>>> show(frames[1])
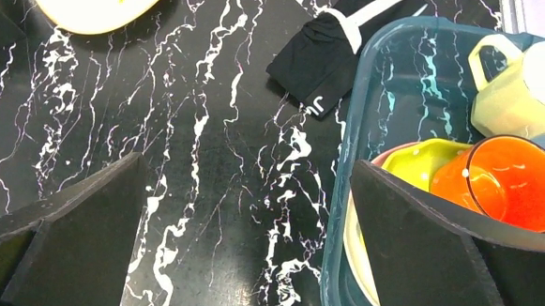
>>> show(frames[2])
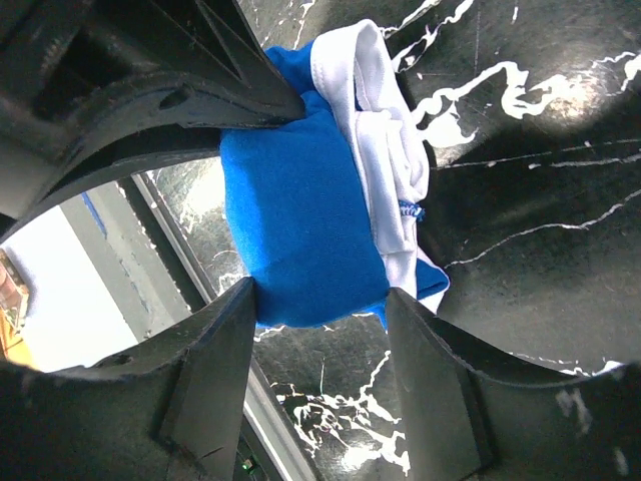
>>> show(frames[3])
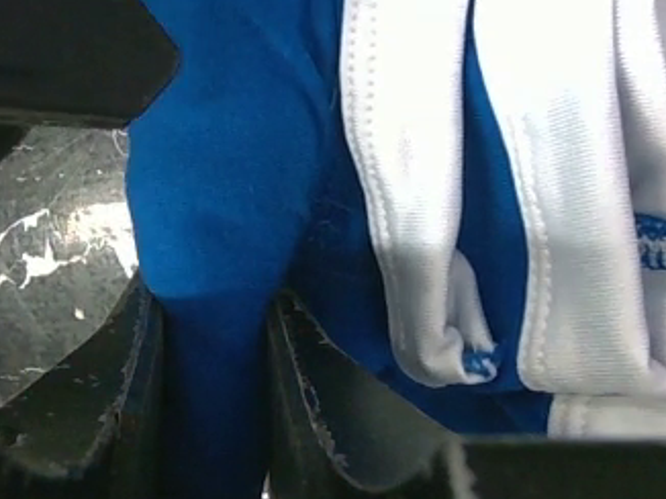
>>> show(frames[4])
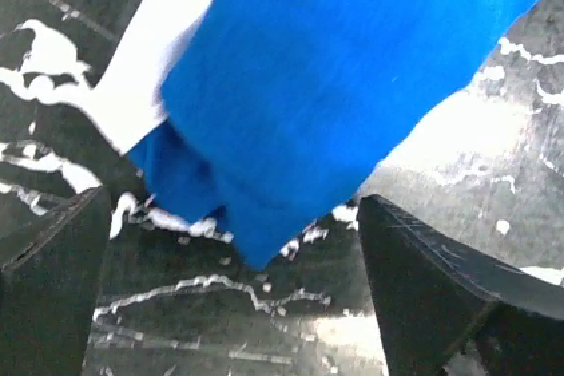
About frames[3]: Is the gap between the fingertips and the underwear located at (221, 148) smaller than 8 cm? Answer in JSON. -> {"value": true}
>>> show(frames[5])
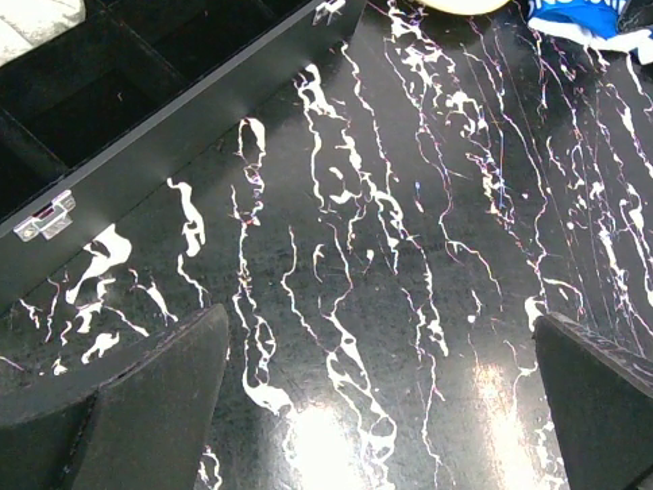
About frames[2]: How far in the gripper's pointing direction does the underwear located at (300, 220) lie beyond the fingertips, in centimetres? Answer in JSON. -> {"value_cm": 1.4}
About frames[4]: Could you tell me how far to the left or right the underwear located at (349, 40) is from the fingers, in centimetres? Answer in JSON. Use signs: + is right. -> {"right_cm": 2.4}
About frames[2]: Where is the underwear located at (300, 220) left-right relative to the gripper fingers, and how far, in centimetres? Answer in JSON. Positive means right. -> {"right_cm": -0.6}
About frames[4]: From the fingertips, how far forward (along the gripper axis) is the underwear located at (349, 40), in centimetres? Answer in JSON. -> {"value_cm": 0.7}
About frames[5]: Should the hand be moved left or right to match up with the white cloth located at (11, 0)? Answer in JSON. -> {"value": "left"}
